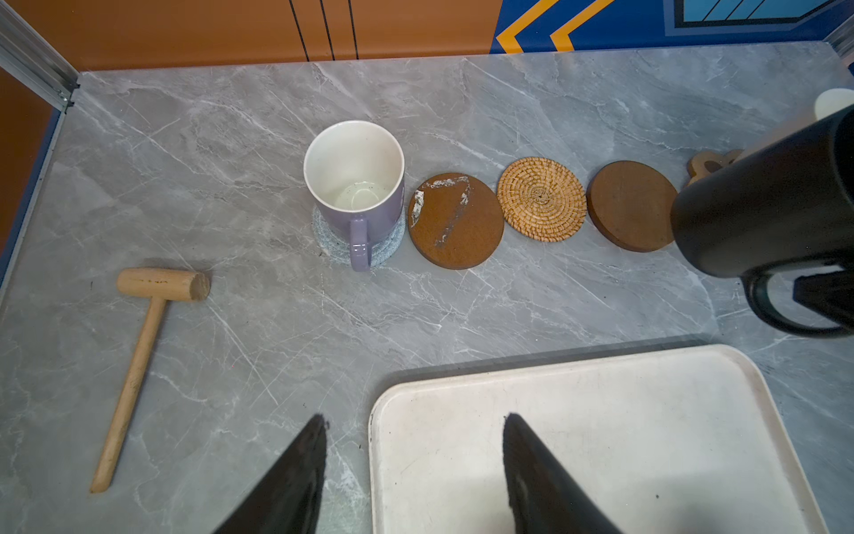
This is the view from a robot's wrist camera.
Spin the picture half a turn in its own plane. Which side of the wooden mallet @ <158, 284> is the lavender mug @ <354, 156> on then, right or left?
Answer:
left
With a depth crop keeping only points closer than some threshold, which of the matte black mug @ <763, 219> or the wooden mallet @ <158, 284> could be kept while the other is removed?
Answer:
the matte black mug
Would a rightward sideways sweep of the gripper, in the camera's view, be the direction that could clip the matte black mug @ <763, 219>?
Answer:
yes
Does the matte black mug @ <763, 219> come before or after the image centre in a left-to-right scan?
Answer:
after
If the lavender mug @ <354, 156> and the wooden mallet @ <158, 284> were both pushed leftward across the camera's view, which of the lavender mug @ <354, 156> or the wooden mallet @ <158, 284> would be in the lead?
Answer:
the wooden mallet
